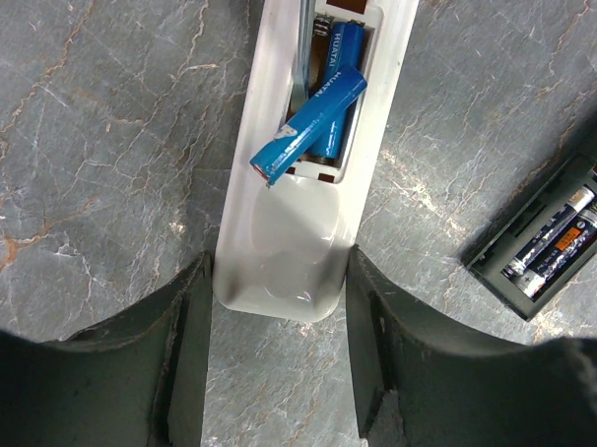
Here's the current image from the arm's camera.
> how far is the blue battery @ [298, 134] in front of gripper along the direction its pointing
1.4cm.
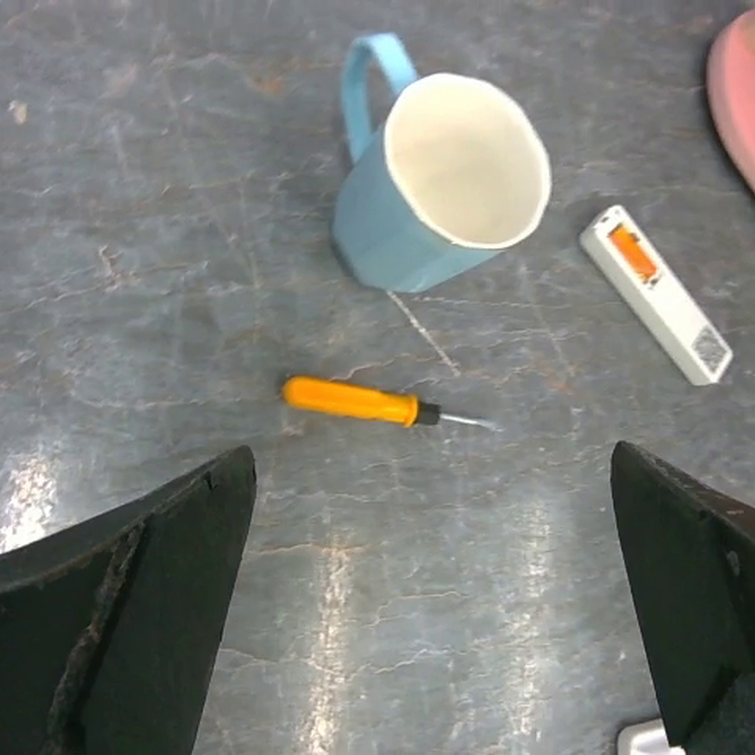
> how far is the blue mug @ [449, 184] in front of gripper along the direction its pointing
20.1cm.
